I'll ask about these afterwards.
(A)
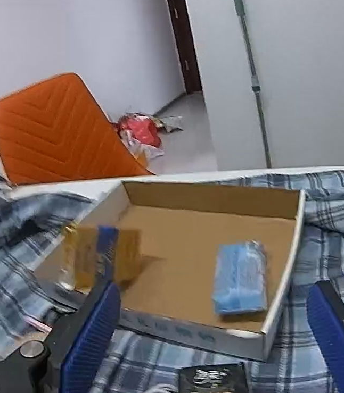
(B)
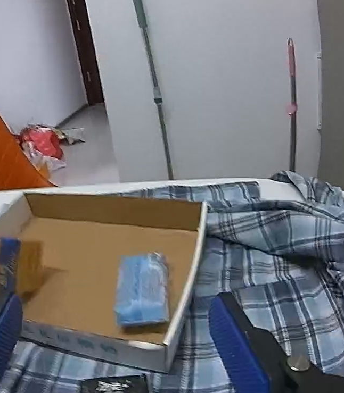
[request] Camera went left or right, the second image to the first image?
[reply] left
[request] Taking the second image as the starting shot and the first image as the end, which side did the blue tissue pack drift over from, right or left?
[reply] left
